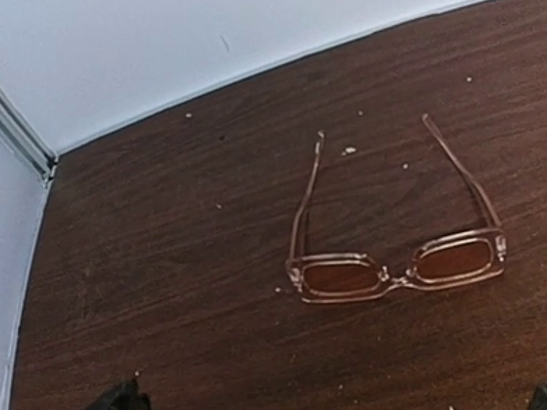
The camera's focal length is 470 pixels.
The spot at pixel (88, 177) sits 532 mm from the camera.
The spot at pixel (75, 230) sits 478 mm from the camera.
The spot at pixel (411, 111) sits 411 mm from the camera.
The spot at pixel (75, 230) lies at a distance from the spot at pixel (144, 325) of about 168 mm.
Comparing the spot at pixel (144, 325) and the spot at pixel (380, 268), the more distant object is the spot at pixel (144, 325).
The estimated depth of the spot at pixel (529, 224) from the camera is 299 mm.
